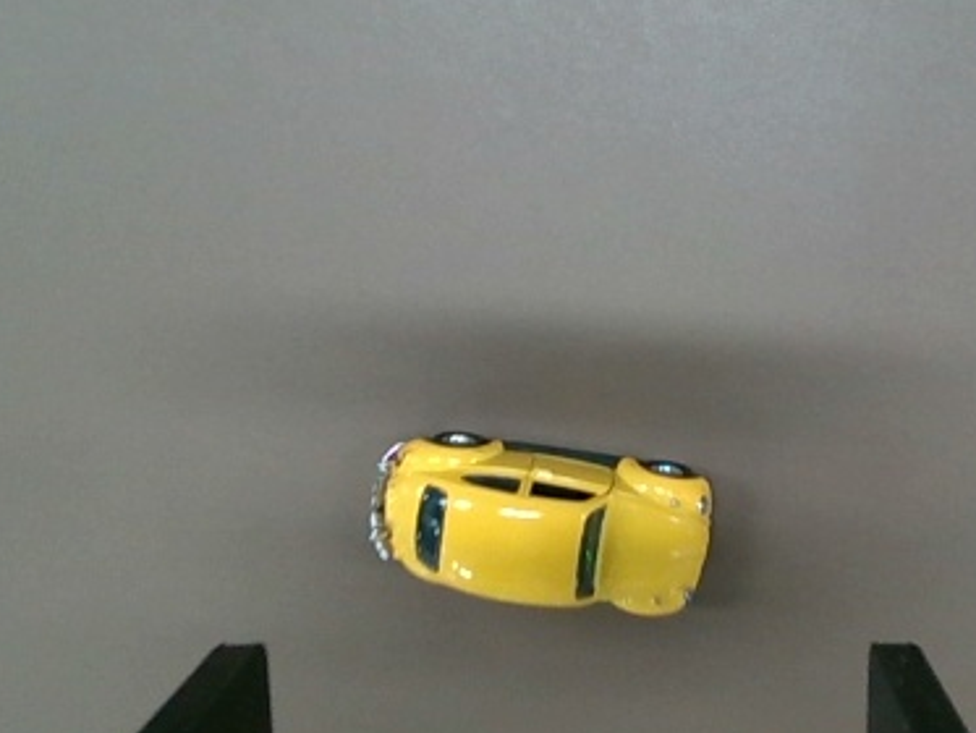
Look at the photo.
How far must the fingertips go to be at the yellow beetle car at (514, 522)? Use millimetres. Digits only.

143

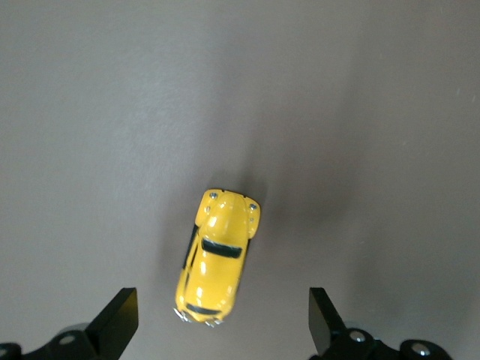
How far must the fingertips go to be at the yellow beetle car at (227, 219)? Use millimetres. Digits only.

58

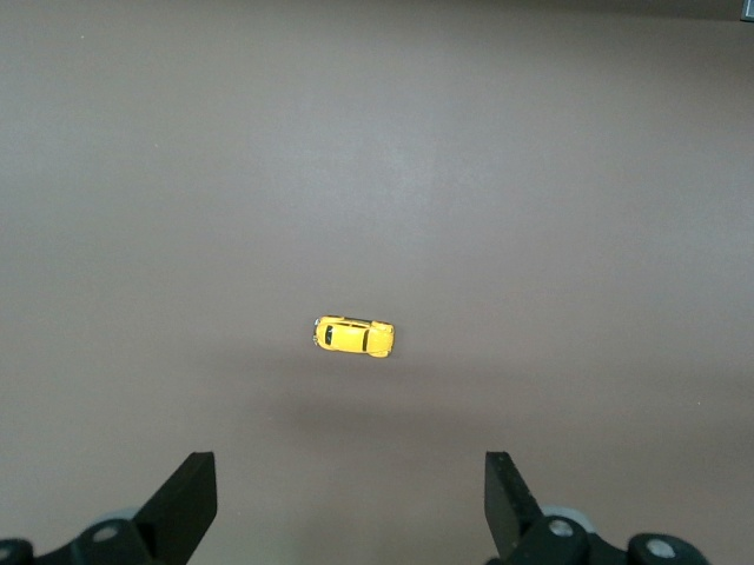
How far must the fingertips go to be at the yellow beetle car at (336, 332)? Use millimetres. Digits only.

446

